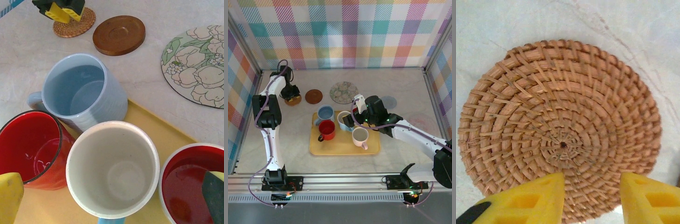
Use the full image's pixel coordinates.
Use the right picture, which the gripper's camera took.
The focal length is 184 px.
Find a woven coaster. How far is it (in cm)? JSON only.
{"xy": [560, 130], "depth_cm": 9.8}
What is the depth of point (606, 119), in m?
0.10
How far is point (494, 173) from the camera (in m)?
0.10
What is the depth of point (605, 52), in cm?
8.8
